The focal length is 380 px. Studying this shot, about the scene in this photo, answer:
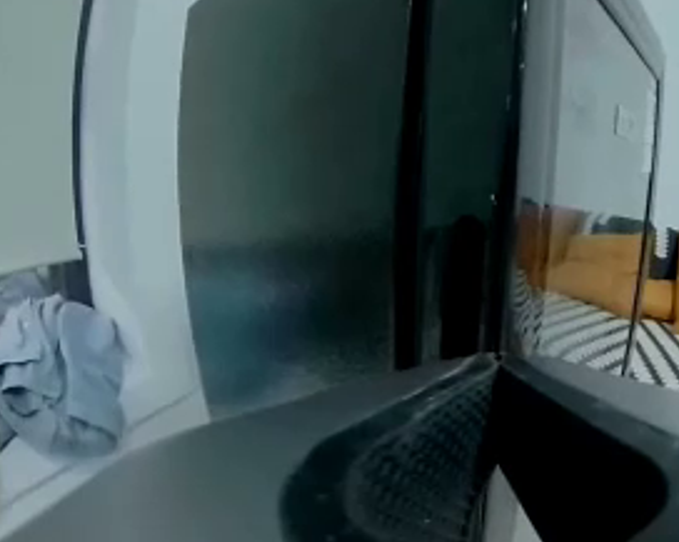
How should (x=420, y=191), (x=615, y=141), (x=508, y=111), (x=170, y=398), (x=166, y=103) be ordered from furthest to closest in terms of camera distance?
1. (x=170, y=398)
2. (x=166, y=103)
3. (x=615, y=141)
4. (x=420, y=191)
5. (x=508, y=111)

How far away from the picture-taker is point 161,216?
87.5cm

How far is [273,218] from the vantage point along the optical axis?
24.0cm

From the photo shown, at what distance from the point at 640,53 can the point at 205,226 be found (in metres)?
0.40

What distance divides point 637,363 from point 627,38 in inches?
37.72

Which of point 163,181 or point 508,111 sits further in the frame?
point 163,181

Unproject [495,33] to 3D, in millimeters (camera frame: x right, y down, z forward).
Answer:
(47, -78, 100)

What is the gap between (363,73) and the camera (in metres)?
0.15

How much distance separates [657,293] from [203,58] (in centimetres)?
133.7

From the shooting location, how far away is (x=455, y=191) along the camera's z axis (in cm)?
12.3

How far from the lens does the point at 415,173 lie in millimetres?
139

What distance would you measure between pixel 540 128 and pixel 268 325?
226 millimetres

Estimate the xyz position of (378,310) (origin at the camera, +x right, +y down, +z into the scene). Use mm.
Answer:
(17, 18, 174)

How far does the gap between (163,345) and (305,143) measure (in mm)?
892

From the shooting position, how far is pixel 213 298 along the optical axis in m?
0.38

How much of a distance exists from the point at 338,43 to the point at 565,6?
0.341 feet

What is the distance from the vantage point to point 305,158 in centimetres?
19.7

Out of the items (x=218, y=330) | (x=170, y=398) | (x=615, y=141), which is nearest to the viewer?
(x=615, y=141)

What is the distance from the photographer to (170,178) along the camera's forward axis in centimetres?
86.7

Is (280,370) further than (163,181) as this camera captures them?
No

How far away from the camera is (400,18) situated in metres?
0.12

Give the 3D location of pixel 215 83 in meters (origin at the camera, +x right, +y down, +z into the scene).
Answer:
(-0.109, -0.143, 0.296)
